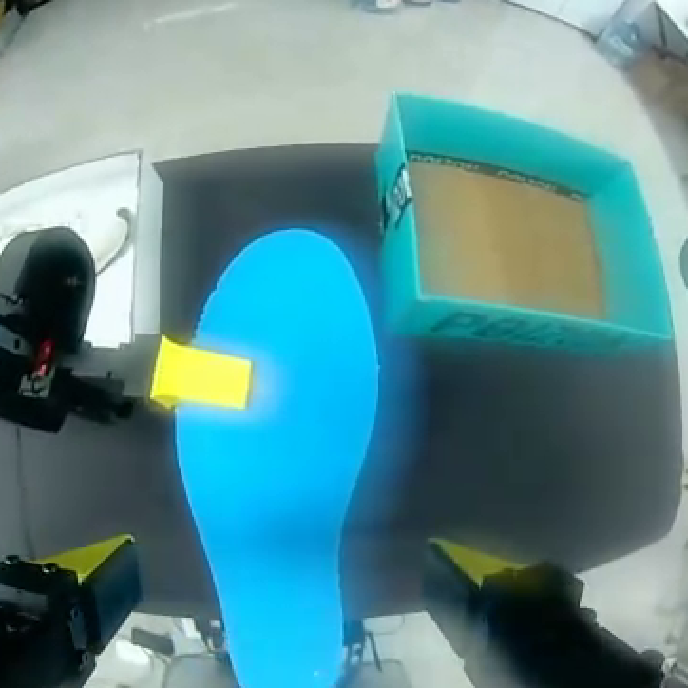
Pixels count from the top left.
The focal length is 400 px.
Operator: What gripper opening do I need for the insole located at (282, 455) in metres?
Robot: 0.080 m
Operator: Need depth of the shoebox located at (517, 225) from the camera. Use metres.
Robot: 0.508 m
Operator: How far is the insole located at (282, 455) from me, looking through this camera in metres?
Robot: 0.170 m
